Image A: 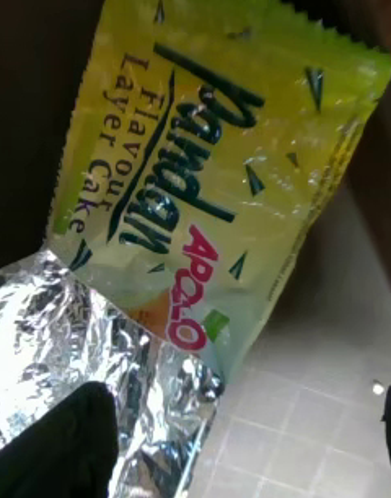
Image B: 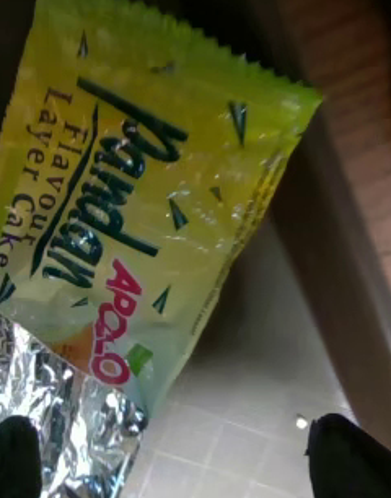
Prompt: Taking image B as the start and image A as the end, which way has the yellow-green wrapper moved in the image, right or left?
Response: right

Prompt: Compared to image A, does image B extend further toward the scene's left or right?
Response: right

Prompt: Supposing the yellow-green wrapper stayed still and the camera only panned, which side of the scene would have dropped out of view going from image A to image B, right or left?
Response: left

